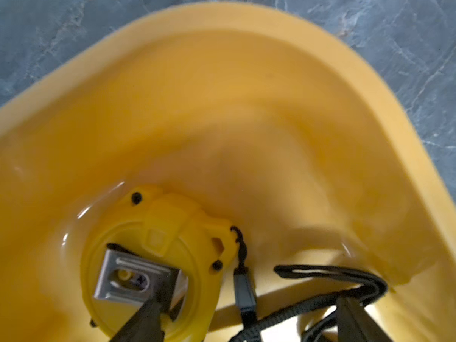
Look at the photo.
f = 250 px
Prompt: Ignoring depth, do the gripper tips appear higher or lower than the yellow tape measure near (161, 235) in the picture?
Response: lower

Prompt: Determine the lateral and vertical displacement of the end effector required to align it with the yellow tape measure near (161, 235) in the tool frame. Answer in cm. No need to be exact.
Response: 3 to the left, then 2 up

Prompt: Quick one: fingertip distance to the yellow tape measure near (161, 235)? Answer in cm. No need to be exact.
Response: 4

